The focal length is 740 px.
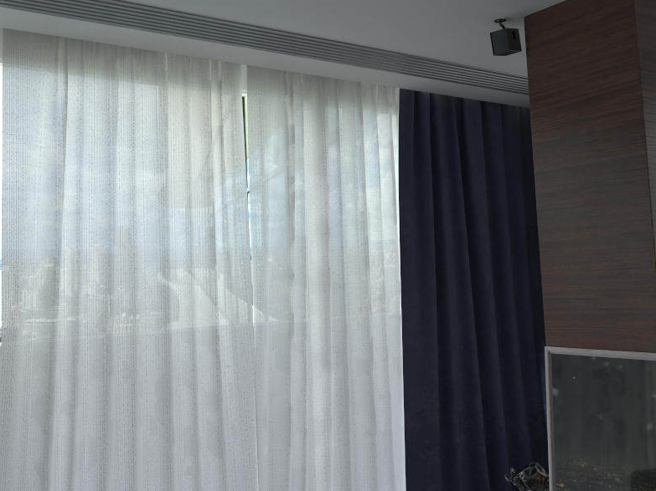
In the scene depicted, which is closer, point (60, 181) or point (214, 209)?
point (60, 181)

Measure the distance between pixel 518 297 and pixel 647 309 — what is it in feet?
6.73

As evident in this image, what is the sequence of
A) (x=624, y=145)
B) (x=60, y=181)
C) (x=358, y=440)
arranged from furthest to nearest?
(x=358, y=440)
(x=60, y=181)
(x=624, y=145)

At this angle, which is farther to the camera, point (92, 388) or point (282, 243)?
point (282, 243)

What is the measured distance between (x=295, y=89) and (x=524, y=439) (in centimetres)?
248

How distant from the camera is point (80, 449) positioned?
10.2 ft

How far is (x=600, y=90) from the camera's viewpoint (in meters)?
2.72

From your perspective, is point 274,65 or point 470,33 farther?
point 274,65

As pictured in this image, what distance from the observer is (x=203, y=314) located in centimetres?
342

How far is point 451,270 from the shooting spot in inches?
168

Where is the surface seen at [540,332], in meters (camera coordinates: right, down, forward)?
(1.35, 0.55, 4.71)

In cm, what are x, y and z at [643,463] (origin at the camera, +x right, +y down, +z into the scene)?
(109, 75, 258)

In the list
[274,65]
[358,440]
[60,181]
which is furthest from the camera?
[358,440]

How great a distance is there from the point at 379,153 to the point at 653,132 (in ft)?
5.67

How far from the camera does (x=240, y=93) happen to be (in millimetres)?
3605

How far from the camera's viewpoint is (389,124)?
13.4 ft

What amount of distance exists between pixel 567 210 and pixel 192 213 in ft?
5.39

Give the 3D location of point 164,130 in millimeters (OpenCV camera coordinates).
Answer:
(-733, -515, 3305)

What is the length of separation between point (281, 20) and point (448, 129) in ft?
5.48

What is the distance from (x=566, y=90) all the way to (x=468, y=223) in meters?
1.65

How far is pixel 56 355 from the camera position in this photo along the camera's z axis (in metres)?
3.02

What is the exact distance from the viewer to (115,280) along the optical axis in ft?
10.4

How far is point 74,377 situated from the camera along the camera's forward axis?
3.06 meters
